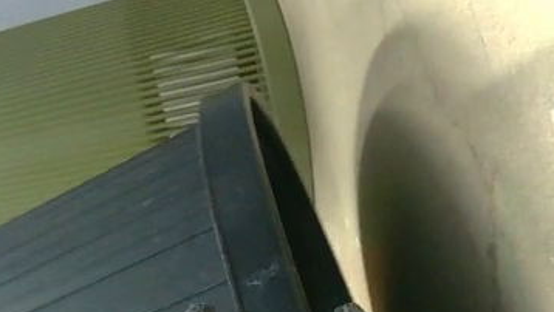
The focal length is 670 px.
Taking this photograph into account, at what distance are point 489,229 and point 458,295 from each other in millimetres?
42

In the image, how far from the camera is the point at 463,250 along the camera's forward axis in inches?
7.65

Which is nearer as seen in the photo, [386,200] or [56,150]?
[386,200]

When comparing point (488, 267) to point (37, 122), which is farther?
point (37, 122)

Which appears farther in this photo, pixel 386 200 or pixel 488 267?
pixel 386 200

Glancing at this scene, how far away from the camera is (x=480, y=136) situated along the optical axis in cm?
16.8

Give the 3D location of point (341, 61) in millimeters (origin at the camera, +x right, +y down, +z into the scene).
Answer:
(29, -42, 309)

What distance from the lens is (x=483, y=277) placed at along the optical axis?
0.599 ft

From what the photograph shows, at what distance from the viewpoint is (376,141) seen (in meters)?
0.27

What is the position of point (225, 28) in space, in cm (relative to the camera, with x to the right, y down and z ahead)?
(-3.5, -8.5, 47.0)

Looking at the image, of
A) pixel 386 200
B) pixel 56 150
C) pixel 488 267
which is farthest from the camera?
pixel 56 150

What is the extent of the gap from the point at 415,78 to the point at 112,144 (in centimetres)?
28.3

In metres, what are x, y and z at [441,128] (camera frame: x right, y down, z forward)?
(0.047, -0.007, 0.194)

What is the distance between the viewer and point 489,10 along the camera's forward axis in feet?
0.49

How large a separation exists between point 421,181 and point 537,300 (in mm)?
78

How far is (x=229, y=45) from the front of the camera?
0.46m

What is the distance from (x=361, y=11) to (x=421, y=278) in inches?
4.05

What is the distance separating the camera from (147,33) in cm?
47.6

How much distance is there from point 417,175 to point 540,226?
0.09 m

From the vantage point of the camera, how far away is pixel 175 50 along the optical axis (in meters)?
0.46

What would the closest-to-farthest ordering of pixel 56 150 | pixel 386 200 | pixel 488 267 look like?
1. pixel 488 267
2. pixel 386 200
3. pixel 56 150

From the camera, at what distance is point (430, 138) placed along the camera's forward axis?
0.677 feet

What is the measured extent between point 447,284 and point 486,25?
0.10m
